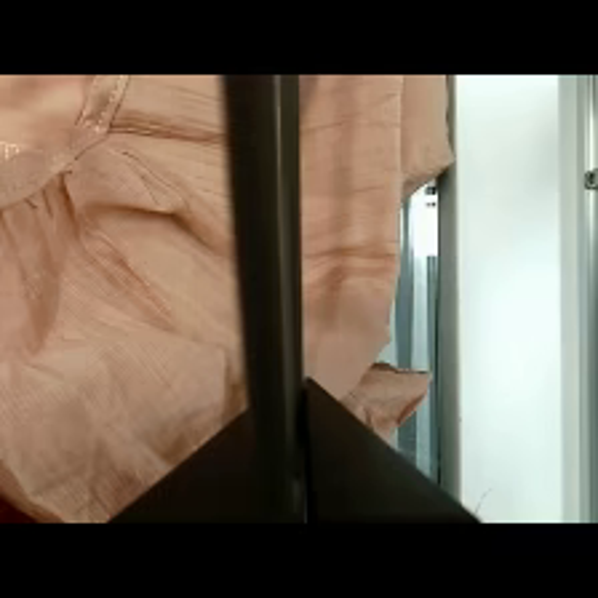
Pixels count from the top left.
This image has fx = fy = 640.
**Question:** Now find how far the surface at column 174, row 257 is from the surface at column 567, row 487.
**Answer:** approx. 0.249 m

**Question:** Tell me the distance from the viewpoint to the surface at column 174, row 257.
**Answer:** approx. 0.230 m

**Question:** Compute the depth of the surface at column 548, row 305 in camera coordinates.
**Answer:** approx. 0.335 m

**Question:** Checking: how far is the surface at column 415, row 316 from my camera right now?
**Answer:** approx. 0.313 m

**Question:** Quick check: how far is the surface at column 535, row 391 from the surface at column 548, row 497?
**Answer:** approx. 0.058 m

